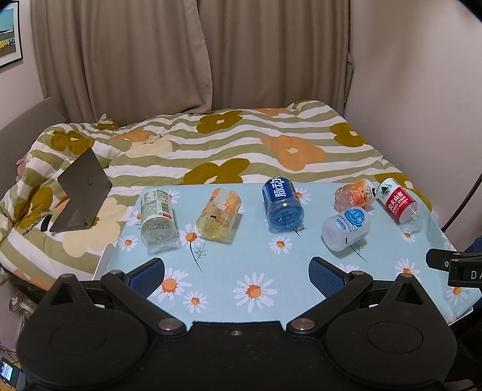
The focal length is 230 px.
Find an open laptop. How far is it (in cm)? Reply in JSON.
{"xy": [80, 192], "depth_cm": 64.3}
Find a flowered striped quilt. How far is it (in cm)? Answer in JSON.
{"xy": [229, 144], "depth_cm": 97.0}
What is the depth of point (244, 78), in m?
1.321
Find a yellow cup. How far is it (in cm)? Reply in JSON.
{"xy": [219, 214], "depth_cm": 36.3}
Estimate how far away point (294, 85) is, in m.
1.403
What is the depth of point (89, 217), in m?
0.665
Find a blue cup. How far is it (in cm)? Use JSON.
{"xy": [282, 201], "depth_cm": 37.5}
